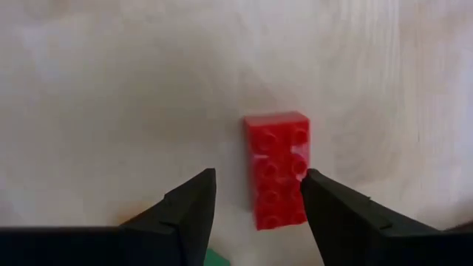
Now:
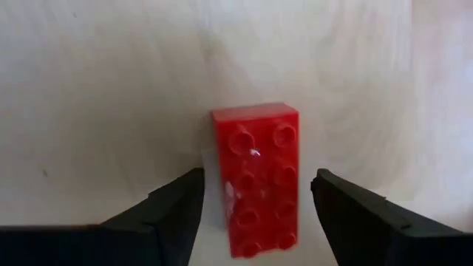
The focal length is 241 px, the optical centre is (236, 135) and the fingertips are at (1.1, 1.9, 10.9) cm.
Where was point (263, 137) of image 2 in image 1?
[283, 138]
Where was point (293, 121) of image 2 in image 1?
[305, 126]
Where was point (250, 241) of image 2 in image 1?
[273, 214]
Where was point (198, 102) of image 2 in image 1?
[235, 109]
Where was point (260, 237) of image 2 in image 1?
[279, 213]
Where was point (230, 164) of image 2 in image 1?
[258, 157]
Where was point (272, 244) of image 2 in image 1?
[288, 219]
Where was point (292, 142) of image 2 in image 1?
[304, 142]
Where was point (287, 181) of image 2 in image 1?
[301, 171]
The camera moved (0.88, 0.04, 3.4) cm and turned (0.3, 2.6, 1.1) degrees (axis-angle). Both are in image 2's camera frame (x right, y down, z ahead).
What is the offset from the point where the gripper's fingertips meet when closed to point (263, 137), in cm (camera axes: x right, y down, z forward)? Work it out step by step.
Same point in image 1: (283, 138)
Lens distortion: small
Corrected for the turn = (283, 138) rotated by (-0.3, -2.6, -1.1) degrees = (272, 138)
Disparity in x = 272 − 263 = 9 px, too small to triangulate
Estimated depth ≈ 8.9 cm
Right of the camera = (x − centre x) × depth ÷ focal length = (263 − 236) × 8.9 ÷ 241 = 1.0 cm
Down from the camera = (y − centre y) × depth ÷ focal length = (137 − 135) × 8.9 ÷ 241 = 0.1 cm
From the fingertips = (right, down, depth) − fingertips = (1.0, 0.1, 8.9) − (1.1, 1.9, 10.9) = (-0.1, -1.8, -2.0) cm
Would closing now pinch that exact spot? no
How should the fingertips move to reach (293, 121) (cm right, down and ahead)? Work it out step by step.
Same point in image 1: (305, 126)
Lens distortion: small
Corrected for the turn = (305, 126) rotated by (-0.3, -2.6, -1.1) degrees = (293, 126)
Disparity in y = 126 − 121 = 5 px, too small to triangulate
Estimated depth ≈ 9.1 cm
Right of the camera = (x − centre x) × depth ÷ focal length = (293 − 236) × 9.1 ÷ 241 = 2.2 cm
Down from the camera = (y − centre y) × depth ÷ focal length = (121 − 135) × 9.1 ÷ 241 = -0.5 cm
From the fingertips = (right, down, depth) − fingertips = (2.2, -0.5, 9.1) − (1.1, 1.9, 10.9) = (1.1, -2.4, -1.8) cm
Would closing now pinch that exact spot? no
